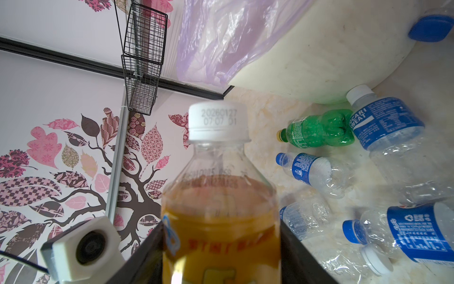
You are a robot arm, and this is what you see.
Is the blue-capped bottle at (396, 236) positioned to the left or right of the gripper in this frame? right
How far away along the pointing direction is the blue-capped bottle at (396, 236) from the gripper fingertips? 0.053 m
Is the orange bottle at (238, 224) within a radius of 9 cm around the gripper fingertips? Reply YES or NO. YES
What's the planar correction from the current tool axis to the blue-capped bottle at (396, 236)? 0.208 m right, 0.096 m down
